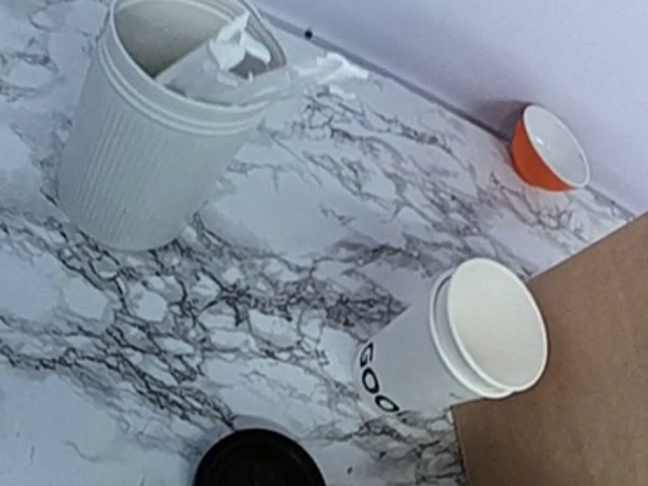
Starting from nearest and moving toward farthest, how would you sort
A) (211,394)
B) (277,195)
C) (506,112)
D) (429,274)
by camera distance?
(211,394)
(277,195)
(429,274)
(506,112)

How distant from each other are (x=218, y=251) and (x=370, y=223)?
0.499ft

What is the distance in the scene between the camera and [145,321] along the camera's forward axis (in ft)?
1.22

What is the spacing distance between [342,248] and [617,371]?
24.1 centimetres

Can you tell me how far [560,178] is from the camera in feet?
2.09

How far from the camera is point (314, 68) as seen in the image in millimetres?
241

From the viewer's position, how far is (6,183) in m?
0.36

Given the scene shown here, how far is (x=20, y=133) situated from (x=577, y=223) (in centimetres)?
64.9

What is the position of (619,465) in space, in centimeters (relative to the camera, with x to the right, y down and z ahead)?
(19.2, 14.3, 32.9)

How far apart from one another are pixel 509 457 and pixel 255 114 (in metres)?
0.30

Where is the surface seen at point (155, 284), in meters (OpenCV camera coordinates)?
(-0.114, 0.028, 0.387)

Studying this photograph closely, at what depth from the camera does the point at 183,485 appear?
331 mm

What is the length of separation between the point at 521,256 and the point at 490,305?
0.28 metres

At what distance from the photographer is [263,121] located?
512mm

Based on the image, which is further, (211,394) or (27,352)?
(211,394)

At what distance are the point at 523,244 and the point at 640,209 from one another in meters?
0.38

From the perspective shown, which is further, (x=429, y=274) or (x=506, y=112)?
(x=506, y=112)

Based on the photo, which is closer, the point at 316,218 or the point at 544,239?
the point at 316,218

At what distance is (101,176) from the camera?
1.078ft

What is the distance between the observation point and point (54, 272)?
0.35 m

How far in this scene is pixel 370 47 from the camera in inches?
25.58

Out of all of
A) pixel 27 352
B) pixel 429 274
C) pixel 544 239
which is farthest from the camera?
pixel 544 239

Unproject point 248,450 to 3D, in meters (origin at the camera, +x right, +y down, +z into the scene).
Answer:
(-0.048, 0.129, 0.349)
